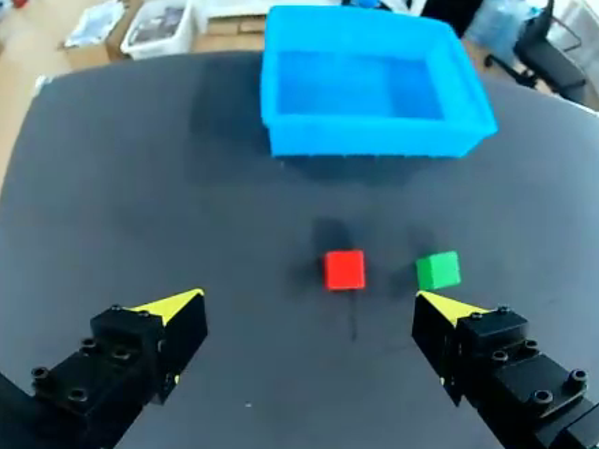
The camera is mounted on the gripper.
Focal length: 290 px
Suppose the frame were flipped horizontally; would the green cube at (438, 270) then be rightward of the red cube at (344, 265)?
No.
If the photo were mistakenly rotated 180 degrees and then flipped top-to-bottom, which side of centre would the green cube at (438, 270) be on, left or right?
Left.
